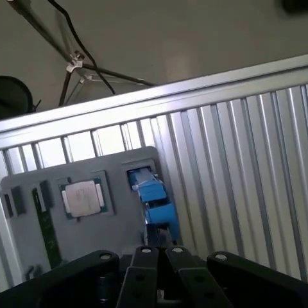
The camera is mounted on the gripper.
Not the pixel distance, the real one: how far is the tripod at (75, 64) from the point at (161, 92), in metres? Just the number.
0.548
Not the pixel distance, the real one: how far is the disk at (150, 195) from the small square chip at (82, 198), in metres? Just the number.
0.151
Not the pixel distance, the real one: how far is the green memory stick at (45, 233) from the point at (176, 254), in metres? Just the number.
0.248
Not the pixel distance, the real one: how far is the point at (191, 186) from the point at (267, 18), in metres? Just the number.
1.192
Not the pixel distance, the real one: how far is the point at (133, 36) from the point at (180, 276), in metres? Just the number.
1.230
